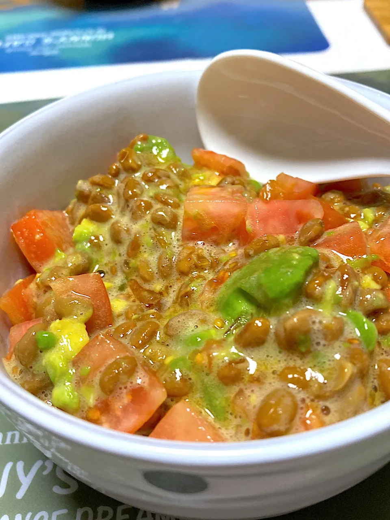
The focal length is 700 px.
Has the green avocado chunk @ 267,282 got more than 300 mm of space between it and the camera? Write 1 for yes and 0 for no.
0
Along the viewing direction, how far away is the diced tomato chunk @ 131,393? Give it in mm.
171 mm
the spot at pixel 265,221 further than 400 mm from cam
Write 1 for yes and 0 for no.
0
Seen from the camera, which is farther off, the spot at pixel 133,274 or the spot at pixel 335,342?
the spot at pixel 133,274
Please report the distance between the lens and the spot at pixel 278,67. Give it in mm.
236 mm
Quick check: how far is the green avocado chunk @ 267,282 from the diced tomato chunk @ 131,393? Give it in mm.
44 mm
